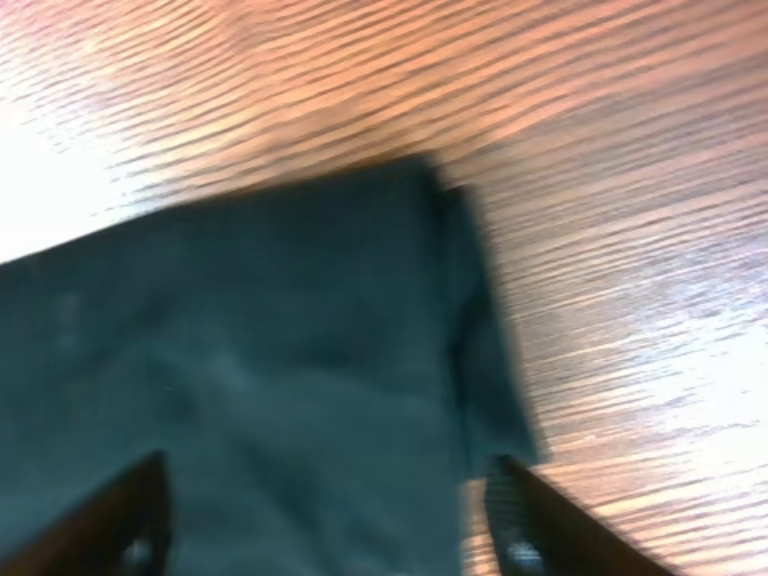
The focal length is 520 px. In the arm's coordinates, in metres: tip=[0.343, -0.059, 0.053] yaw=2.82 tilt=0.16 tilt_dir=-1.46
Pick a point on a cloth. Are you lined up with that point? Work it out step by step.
Cloth: at (256, 333)
Where the gripper would land: (354, 343)
Error right in the picture ≈ -0.029 m
Error up in the picture ≈ 0.002 m
Picture right, in the arm's axes = (cos(yaw), sin(yaw)) = (cos(2.82), sin(2.82)) = (-0.949, 0.316)
Picture up, in the arm's axes = (-sin(yaw), cos(yaw)) = (-0.316, -0.949)
Move = error right × picture right + error up × picture up = -0.029 × (-0.949, 0.316) + 0.002 × (-0.316, -0.949) = (0.027, -0.011) m
Target = tip + move = (0.343, -0.059) + (0.027, -0.011) = (0.370, -0.070) m
Length of the move = √(0.027² + (-0.011)²) = 0.029 m
Lined up (within 0.02 m)? 0.029 ≥ 0.02, so no
